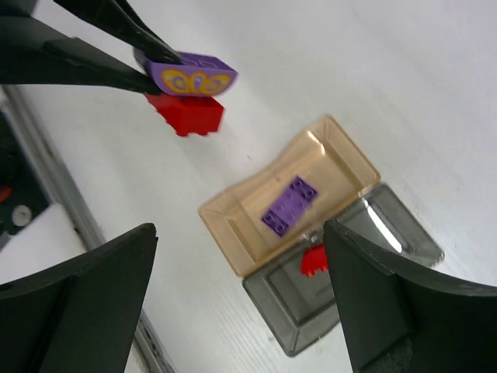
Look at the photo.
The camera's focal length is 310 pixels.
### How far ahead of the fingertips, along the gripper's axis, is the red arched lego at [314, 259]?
5.8 cm

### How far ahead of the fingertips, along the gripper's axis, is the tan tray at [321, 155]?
17.0 cm

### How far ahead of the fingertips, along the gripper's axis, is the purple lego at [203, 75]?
10.4 cm

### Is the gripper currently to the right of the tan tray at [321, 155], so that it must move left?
No

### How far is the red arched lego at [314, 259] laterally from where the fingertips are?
Right by 6.9 cm

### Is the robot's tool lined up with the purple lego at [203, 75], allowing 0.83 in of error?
No

